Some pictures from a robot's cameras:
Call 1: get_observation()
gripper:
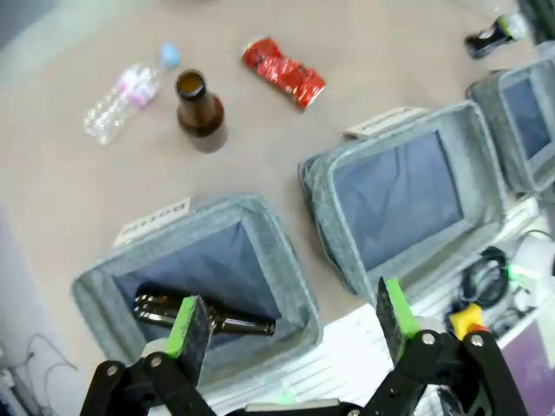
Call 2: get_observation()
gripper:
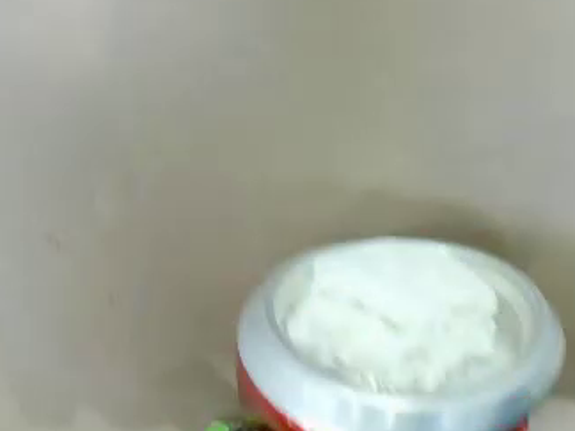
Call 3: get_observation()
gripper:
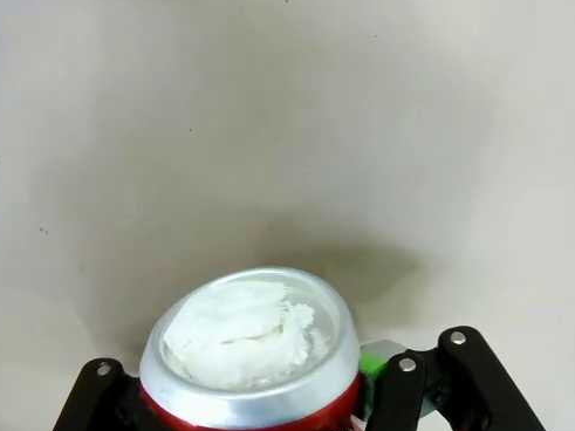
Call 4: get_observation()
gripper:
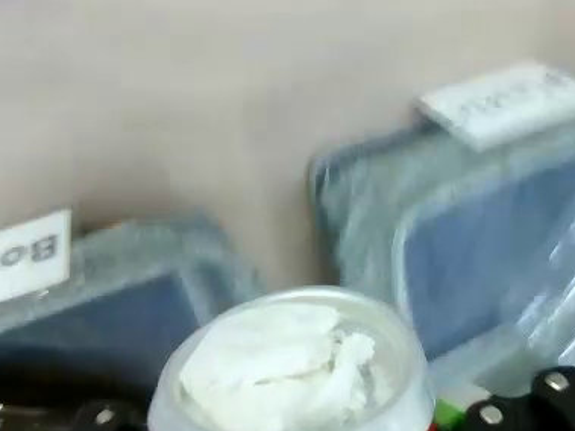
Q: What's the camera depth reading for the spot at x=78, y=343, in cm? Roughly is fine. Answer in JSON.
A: {"result_cm": 34}
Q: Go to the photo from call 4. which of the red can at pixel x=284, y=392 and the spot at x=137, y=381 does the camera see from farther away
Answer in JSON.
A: {"result": "spot at x=137, y=381"}
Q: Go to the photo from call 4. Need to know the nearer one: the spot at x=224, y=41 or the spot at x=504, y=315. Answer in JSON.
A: {"result": "spot at x=224, y=41"}
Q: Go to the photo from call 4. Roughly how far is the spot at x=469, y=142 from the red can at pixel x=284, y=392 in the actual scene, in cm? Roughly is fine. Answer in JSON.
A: {"result_cm": 26}
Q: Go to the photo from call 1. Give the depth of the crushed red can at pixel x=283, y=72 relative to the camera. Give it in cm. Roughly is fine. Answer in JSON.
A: {"result_cm": 41}
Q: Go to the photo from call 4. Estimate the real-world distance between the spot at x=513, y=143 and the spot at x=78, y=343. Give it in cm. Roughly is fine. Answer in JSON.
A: {"result_cm": 30}
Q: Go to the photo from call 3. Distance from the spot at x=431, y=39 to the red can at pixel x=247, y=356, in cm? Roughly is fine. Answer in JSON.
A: {"result_cm": 9}
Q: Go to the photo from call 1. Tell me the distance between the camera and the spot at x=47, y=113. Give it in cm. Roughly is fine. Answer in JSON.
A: {"result_cm": 39}
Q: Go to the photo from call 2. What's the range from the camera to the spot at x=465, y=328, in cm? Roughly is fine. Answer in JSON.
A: {"result_cm": 10}
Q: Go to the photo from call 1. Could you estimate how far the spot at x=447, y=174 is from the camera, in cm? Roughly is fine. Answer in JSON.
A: {"result_cm": 48}
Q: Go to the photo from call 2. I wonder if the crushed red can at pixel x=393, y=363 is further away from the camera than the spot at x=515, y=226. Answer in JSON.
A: {"result": false}
